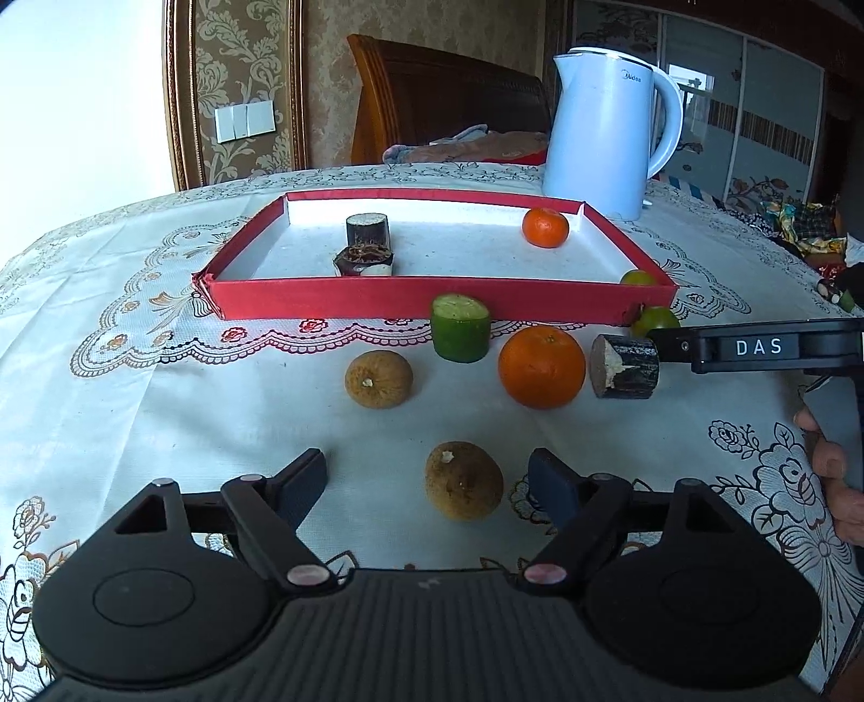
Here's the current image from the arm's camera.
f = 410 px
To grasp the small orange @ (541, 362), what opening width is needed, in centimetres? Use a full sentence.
To fit around the small orange @ (541, 362), the fingers should spread 4.3 centimetres.
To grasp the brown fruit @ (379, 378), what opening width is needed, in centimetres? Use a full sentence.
To fit around the brown fruit @ (379, 378), the fingers should spread 3.2 centimetres.
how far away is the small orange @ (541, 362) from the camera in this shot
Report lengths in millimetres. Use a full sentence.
The z-distance from the camera to the small orange @ (541, 362) is 183 millimetres.
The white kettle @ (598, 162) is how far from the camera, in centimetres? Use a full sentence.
Seen from the camera, the white kettle @ (598, 162) lies at a depth of 44.5 centimetres.
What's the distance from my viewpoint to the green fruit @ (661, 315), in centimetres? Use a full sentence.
Along the camera's viewing axis, the green fruit @ (661, 315) is 22.1 centimetres out.
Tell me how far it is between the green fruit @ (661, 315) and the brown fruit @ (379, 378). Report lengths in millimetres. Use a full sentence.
The straight-line distance between the green fruit @ (661, 315) and the brown fruit @ (379, 378) is 175 millimetres.
